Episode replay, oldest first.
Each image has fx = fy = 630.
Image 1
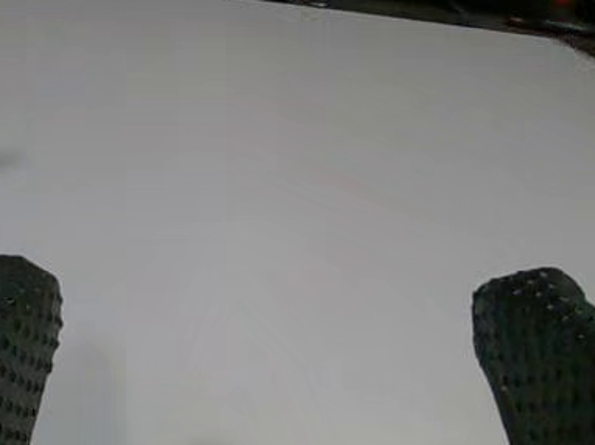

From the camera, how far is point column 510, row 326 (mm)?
approximately 96 mm
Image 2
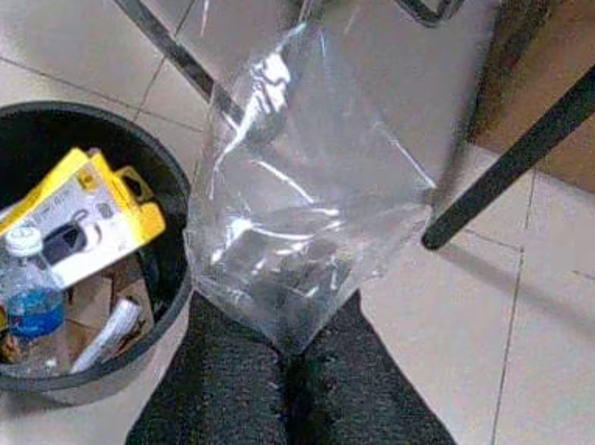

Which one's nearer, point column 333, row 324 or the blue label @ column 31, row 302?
point column 333, row 324
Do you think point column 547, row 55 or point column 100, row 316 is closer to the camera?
point column 100, row 316
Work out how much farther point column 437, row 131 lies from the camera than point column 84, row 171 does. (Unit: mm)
approximately 375 mm
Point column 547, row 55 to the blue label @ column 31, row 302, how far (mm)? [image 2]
approximately 603 mm
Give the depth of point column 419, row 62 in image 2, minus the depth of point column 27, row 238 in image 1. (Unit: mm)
701 mm
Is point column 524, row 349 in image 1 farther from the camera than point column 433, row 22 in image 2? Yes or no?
no
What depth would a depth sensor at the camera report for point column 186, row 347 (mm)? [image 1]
approximately 205 mm
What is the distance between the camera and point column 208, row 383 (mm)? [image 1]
approximately 194 mm
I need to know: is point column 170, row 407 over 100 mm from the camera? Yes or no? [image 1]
yes
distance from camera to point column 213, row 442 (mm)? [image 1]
approximately 176 mm
